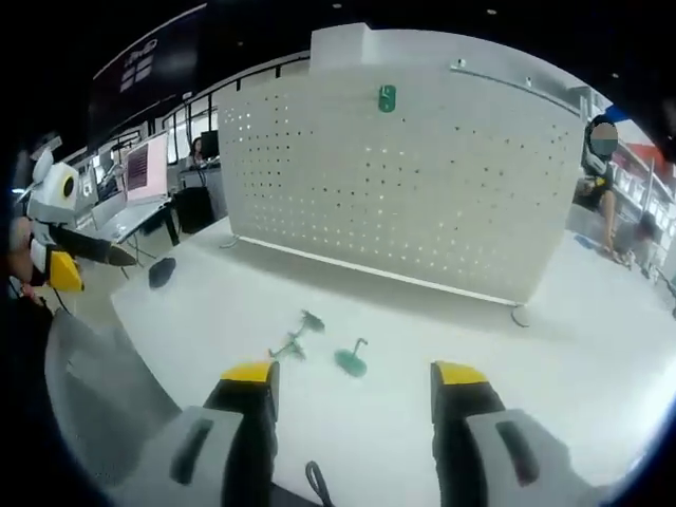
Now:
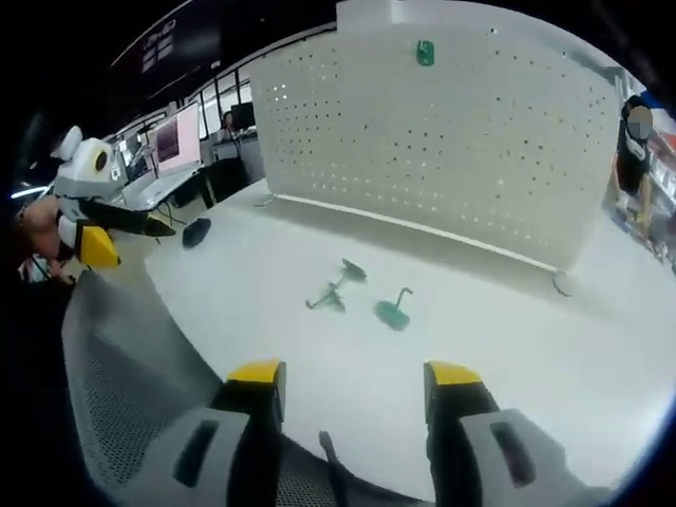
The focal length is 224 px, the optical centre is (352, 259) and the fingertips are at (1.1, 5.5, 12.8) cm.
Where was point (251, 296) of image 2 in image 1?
[216, 343]
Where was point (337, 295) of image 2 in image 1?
[297, 344]
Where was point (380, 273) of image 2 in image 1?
[337, 322]
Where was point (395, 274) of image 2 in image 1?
[351, 323]
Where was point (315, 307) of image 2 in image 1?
[277, 356]
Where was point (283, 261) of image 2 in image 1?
[245, 309]
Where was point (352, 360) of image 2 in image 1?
[315, 406]
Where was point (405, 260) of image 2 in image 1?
[360, 308]
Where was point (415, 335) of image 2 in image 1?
[373, 380]
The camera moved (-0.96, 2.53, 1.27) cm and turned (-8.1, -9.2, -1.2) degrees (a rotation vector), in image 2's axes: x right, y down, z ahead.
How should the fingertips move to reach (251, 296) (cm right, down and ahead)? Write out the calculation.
Same point in image 1: (216, 343)
Lens distortion: too large to triangulate
Depth ≈ 29.7 cm
Right of the camera ≈ -14.5 cm
Down from the camera ≈ 5.3 cm
Offset = (right, down, depth) - fingertips = (-14.5, 5.3, 29.7) - (1.1, 5.5, 12.8) = (-15.6, -0.2, 16.9) cm
Between the fingers? no
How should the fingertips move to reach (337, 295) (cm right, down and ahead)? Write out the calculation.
Same point in image 1: (297, 344)
Lens distortion: too large to triangulate
Depth ≈ 29.3 cm
Right of the camera = (x - centre x) * depth / focal length = (337 - 352) * 29.3 / 224 = -2.0 cm
Down from the camera = (y - centre y) * depth / focal length = (295 - 259) * 29.3 / 224 = 4.7 cm
Offset = (right, down, depth) - fingertips = (-2.0, 4.7, 29.3) - (1.1, 5.5, 12.8) = (-3.1, -0.8, 16.5) cm
Between the fingers? no
